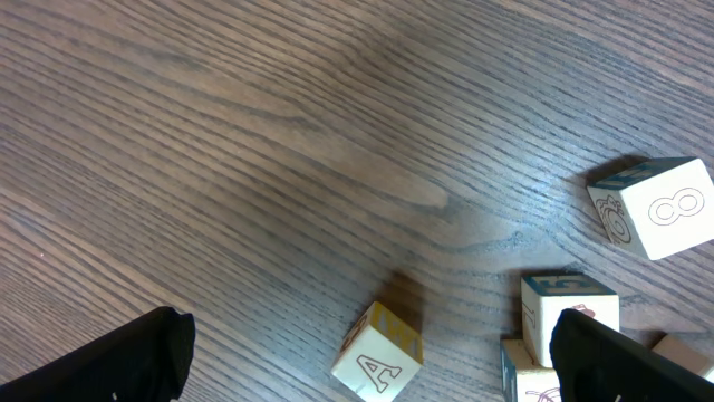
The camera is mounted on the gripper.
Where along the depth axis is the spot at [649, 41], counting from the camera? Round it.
0.16 m.
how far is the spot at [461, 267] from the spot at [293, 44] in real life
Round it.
0.14 m.
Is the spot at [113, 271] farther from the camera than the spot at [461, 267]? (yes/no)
Yes.
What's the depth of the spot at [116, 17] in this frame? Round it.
0.20 m.
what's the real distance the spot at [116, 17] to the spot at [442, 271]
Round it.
0.22 m.
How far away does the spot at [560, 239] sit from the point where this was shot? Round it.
0.17 m.
